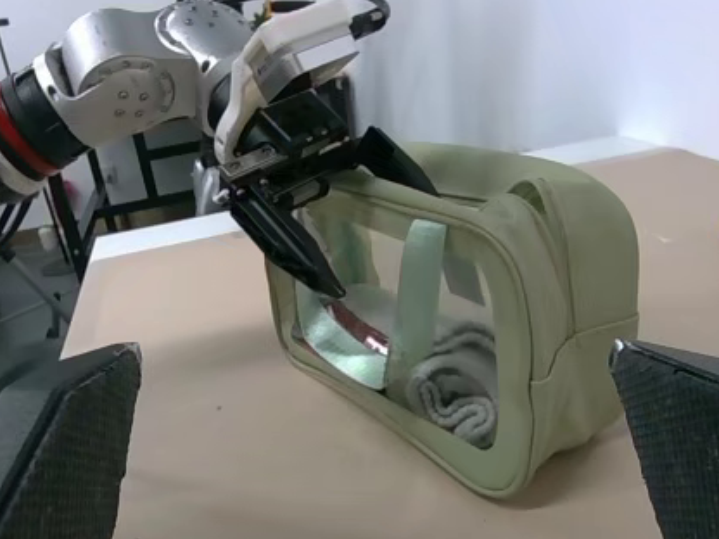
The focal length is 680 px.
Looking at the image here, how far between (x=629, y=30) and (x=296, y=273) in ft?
2.47

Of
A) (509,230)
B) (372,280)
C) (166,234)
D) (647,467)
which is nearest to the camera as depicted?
(647,467)

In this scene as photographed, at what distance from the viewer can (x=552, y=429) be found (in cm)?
32.9

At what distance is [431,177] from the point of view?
39.9 cm

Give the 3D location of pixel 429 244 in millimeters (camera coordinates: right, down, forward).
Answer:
(32, -11, 324)

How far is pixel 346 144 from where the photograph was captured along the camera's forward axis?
372 millimetres

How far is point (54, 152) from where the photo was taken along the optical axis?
0.39 m

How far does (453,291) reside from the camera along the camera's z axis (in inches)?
13.24

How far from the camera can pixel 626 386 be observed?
100mm

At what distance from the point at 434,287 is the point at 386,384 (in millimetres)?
79

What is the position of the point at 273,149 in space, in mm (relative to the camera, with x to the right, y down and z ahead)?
(-43, -60, 345)

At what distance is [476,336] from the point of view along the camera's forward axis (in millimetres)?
343

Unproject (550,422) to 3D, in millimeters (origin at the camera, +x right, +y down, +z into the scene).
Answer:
(89, 72, 323)

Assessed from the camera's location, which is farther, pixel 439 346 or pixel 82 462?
pixel 439 346

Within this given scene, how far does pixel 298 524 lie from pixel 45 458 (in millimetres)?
299

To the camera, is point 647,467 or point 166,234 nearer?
point 647,467

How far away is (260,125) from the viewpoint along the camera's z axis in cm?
33.9

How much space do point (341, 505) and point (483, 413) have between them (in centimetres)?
8.8

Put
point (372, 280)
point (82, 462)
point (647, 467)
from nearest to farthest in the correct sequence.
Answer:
point (82, 462) < point (647, 467) < point (372, 280)

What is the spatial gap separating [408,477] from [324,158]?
0.18m

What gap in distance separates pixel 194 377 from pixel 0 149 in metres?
0.20

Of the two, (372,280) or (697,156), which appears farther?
(697,156)

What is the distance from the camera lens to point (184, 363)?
51.4 centimetres
